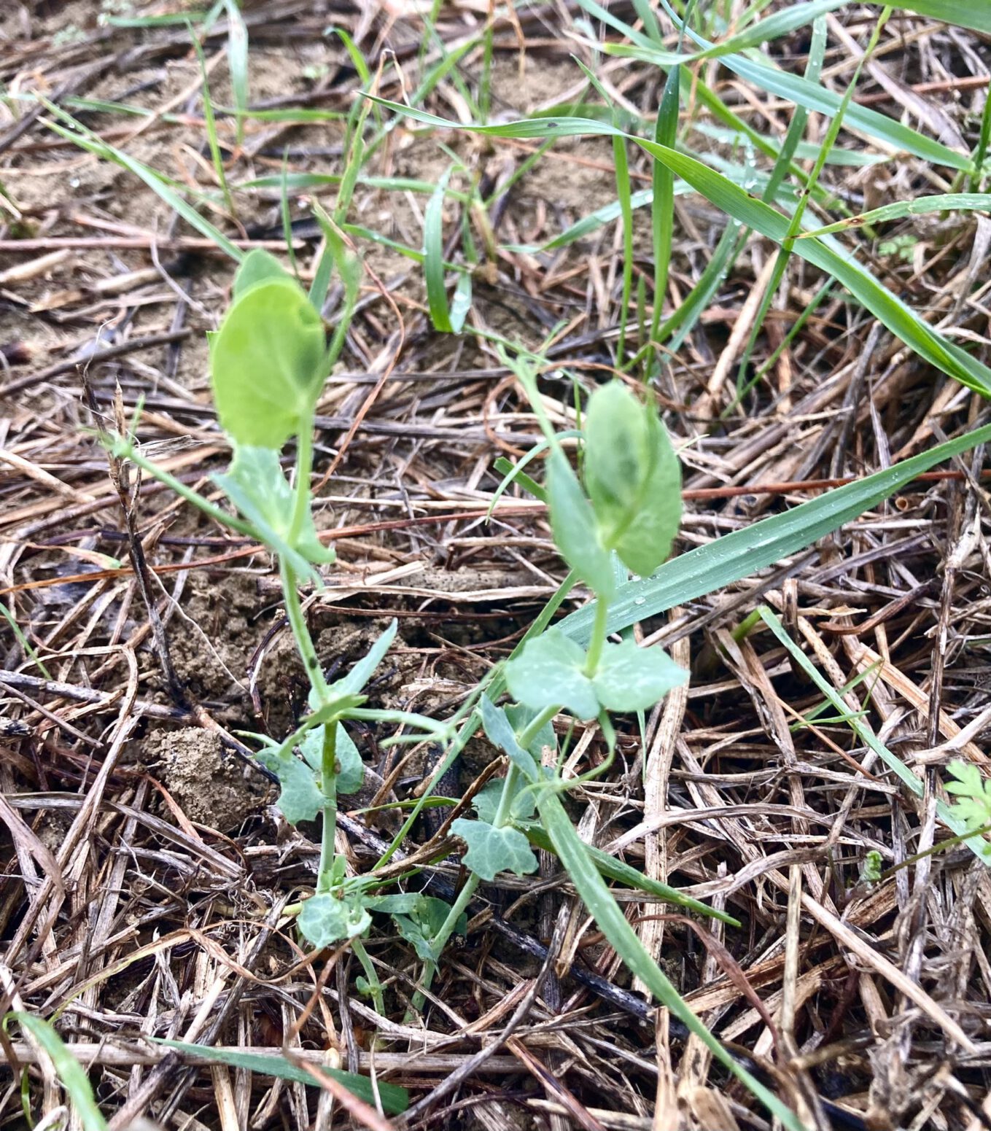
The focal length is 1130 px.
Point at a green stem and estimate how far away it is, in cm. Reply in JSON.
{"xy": [467, 888], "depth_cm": 17.7}
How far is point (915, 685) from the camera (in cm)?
21.9
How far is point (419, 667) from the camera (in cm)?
22.8
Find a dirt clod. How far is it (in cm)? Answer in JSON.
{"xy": [204, 777], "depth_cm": 21.1}
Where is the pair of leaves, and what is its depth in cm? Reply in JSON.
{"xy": [615, 492], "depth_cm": 14.6}
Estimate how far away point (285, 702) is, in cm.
22.8
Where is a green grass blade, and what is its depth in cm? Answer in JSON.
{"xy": [820, 104], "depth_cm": 25.0}
